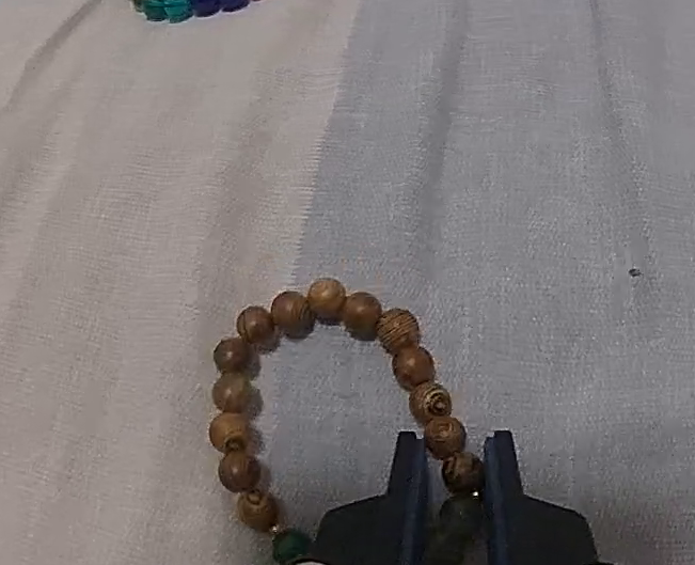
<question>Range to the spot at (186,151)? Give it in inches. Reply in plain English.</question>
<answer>Roughly 6.4 inches from the viewpoint.</answer>
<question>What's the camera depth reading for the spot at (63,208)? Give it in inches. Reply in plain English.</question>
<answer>6.2 inches or so.</answer>
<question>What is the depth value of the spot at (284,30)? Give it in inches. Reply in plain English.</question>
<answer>It's about 7.0 inches away.</answer>
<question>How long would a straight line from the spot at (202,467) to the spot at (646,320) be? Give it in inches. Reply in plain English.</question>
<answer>The distance is about 3.8 inches.</answer>
